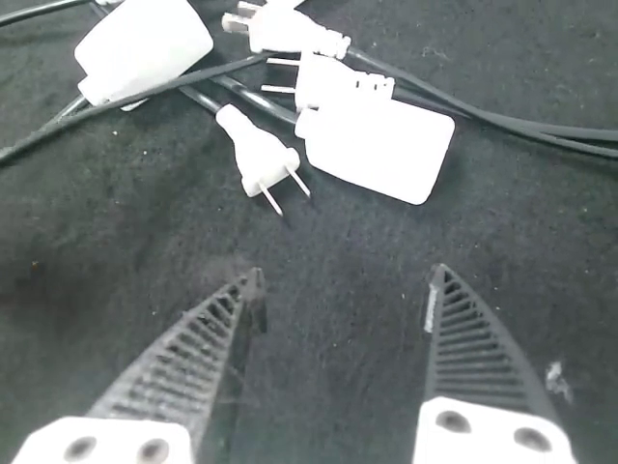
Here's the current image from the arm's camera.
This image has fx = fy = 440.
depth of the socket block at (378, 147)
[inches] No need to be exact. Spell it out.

Six inches

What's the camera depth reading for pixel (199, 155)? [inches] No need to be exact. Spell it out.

Seven inches

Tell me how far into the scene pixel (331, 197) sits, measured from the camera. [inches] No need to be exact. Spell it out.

Seven inches

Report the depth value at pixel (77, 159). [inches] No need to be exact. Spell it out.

Seven inches

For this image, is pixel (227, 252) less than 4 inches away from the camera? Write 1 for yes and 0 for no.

0

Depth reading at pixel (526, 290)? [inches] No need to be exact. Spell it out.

Six inches

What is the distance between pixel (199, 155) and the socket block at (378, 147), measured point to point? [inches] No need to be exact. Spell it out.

Three inches

